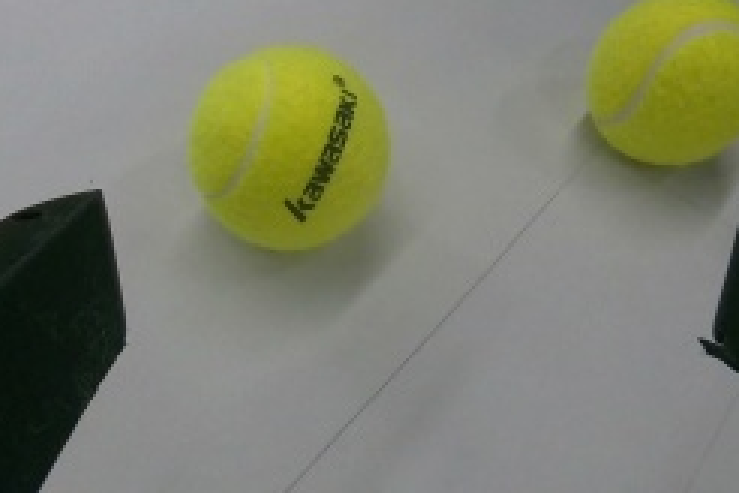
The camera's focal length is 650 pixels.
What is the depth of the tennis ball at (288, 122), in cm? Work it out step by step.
Physical size: about 6.2 cm
Edges: (288, 46), (288, 248)
Apparent size = 248 - 46 = 202 px
Distance from the camera = focal length * physical size / apparent size = 650 * 6.2 / 202 = 20.0 cm
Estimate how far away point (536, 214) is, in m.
0.255
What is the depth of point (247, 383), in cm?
20.6
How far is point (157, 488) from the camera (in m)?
0.186
